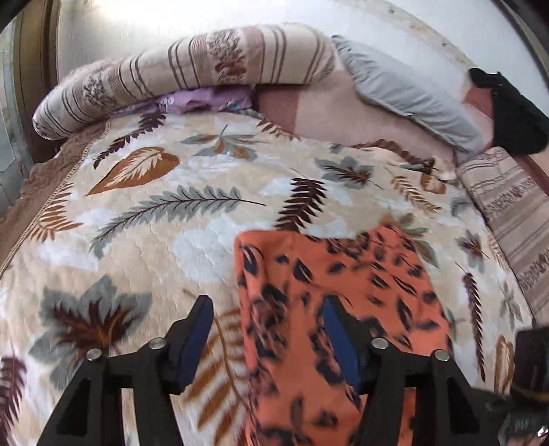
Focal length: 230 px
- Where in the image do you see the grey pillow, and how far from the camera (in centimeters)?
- (407,94), 45.8 cm
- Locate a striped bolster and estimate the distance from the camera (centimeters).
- (179,72), 34.3 cm
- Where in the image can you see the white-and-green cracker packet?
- Not in view
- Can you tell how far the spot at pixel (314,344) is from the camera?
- Around 15.5 cm
